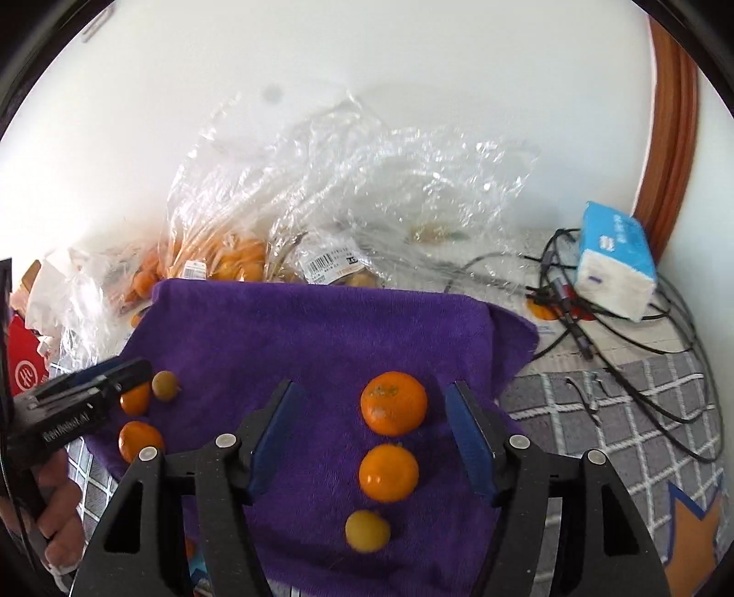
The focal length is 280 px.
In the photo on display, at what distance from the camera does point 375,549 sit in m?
0.11

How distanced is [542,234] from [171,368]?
1.507 ft

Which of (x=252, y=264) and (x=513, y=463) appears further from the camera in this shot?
(x=252, y=264)

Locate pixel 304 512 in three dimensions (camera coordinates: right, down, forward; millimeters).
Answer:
(-43, 126, 142)

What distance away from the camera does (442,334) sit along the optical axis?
0.661ft

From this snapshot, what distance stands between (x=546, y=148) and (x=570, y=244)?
4.98 inches

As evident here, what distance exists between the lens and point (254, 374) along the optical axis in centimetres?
21.6

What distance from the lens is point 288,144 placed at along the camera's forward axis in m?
0.25

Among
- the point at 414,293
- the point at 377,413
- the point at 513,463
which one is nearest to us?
the point at 513,463

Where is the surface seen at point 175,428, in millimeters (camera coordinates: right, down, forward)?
(-168, 98, 184)

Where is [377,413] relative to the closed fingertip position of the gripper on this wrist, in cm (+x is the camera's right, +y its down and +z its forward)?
(0.2, 2.3, 3.1)

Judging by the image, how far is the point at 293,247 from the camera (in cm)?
26.3

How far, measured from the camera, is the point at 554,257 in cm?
27.0

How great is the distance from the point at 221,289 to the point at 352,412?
0.17 metres

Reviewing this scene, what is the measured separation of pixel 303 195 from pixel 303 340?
0.16 meters

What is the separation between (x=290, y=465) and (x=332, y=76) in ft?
1.18

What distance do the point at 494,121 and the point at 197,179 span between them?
1.147ft

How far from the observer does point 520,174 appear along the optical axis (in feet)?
0.74

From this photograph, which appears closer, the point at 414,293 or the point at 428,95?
the point at 414,293

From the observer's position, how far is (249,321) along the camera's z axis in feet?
0.81

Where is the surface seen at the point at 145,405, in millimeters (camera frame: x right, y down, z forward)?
(-212, 86, 190)

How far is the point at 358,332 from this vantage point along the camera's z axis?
0.741ft

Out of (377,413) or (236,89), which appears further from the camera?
(236,89)

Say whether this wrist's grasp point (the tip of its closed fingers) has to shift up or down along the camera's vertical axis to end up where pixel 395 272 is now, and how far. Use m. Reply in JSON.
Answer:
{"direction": "up", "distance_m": 0.071}

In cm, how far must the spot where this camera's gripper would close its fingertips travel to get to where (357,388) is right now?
7.3

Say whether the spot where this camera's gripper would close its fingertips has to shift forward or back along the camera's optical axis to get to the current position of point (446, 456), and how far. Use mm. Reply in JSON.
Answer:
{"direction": "forward", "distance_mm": 25}

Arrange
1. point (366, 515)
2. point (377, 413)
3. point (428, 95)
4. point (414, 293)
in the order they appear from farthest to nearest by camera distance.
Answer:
point (428, 95)
point (414, 293)
point (377, 413)
point (366, 515)
